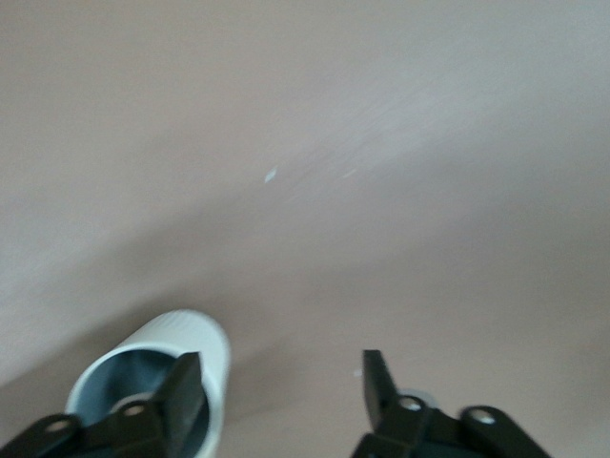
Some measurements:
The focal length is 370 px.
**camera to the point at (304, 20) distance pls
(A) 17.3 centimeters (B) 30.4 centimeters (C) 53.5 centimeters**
B

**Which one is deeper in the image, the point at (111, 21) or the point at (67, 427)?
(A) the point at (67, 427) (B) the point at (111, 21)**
B

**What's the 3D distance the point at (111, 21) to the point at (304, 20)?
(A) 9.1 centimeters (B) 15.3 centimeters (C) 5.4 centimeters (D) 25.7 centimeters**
B

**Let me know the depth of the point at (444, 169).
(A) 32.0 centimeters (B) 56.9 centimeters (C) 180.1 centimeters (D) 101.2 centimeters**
A

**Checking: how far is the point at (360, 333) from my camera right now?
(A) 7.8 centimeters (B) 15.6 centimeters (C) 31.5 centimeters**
C

